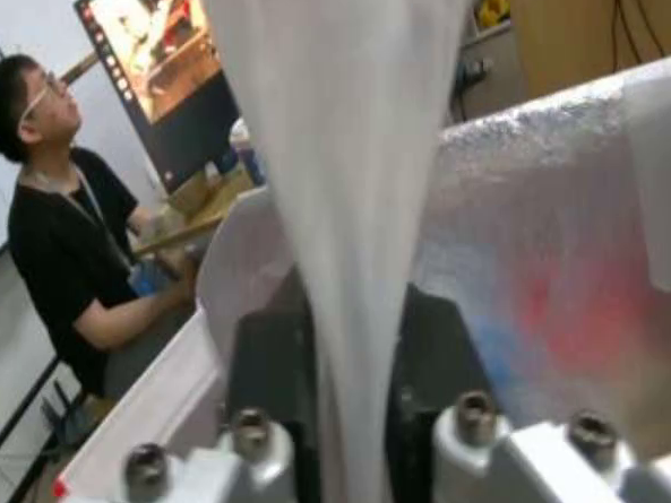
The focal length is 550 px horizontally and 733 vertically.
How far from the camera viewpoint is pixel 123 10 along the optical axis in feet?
3.81

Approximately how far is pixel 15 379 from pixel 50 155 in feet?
4.19

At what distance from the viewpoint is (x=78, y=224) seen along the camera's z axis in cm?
154.4

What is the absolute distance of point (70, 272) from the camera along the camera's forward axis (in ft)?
4.94

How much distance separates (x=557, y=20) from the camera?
1.74 meters

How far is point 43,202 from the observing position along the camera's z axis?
1500 millimetres

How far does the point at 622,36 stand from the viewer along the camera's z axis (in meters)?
1.80

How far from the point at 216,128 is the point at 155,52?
7.81 inches

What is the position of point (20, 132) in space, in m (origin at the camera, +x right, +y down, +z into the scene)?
(-0.855, -0.242, 1.422)

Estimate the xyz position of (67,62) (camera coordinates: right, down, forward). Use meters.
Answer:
(-1.411, -0.745, 2.775)

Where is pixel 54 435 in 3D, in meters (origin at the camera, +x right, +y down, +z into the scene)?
(-1.327, 0.654, 2.481)

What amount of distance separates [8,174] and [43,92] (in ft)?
3.76

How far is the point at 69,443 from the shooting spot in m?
2.43

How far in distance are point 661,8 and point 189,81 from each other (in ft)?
4.68

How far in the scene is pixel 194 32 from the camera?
1263 millimetres

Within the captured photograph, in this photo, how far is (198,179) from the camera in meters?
1.48
